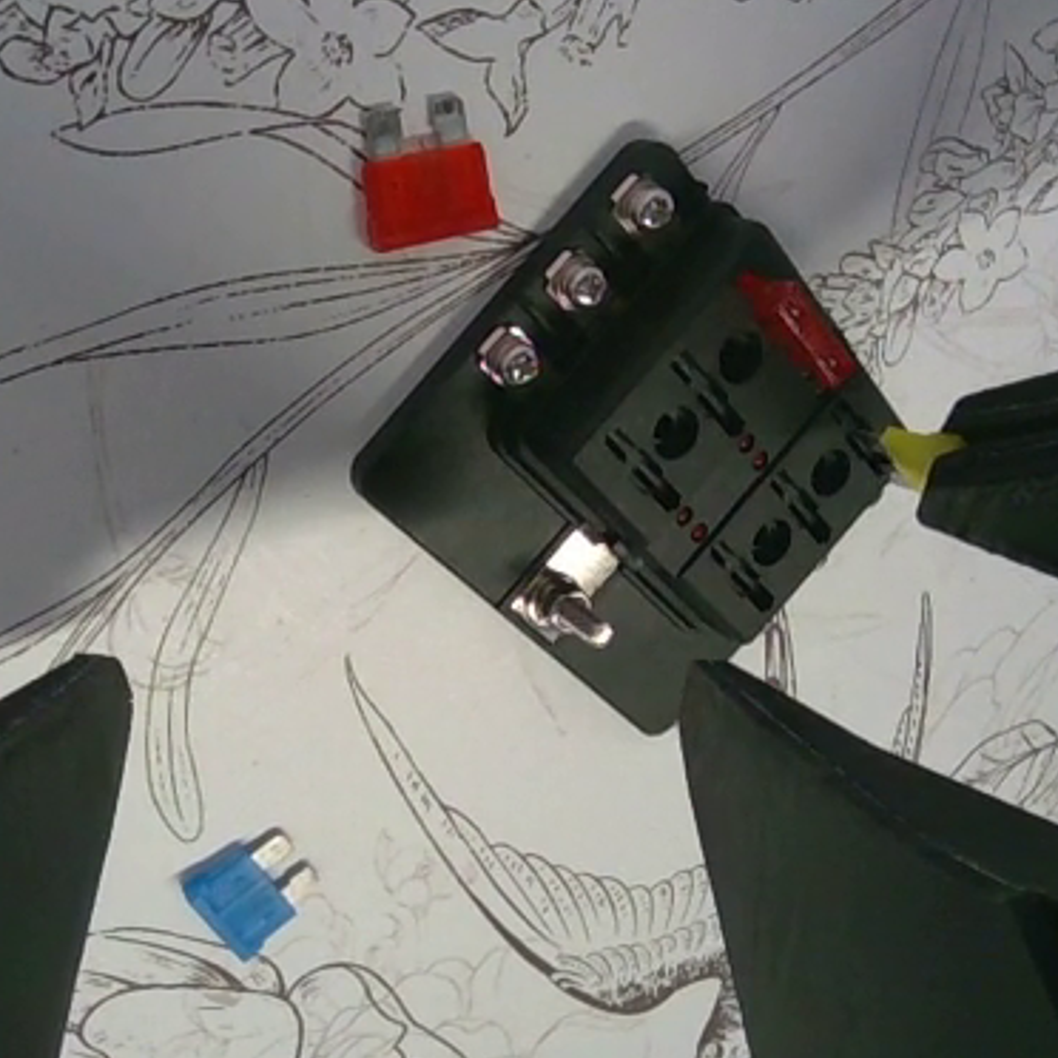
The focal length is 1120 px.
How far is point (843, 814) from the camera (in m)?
0.093
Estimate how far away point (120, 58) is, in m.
0.138
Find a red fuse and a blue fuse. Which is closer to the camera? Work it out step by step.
Red fuse: at (428, 189), depth ≈ 15.7 cm
Blue fuse: at (246, 891), depth ≈ 18.9 cm
Depths: 15.7 < 18.9
Answer: red fuse
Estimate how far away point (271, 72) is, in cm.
14.5
